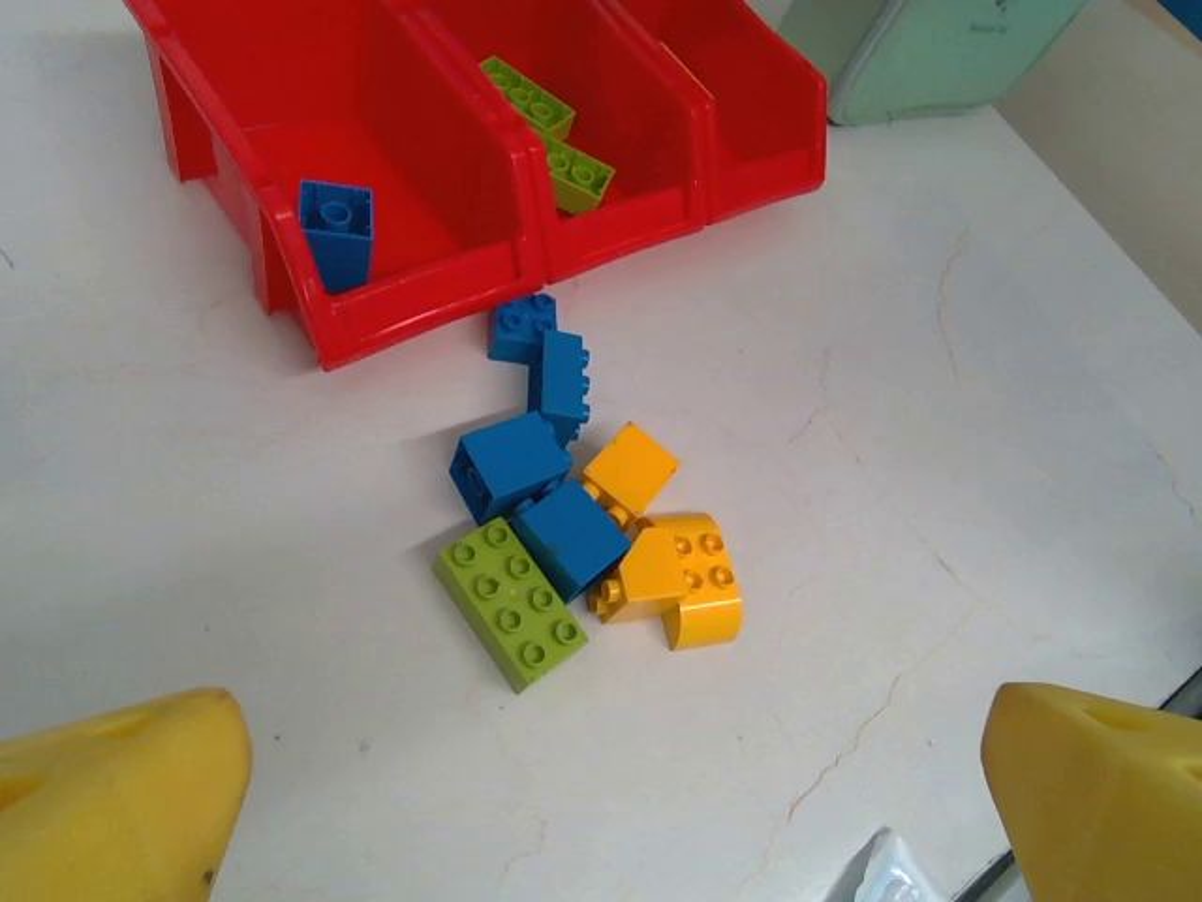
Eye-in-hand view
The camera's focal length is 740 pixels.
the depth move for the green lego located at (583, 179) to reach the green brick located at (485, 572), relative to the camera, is closer
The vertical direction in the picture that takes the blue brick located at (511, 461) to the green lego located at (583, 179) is up.
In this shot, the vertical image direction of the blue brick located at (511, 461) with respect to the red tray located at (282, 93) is down.
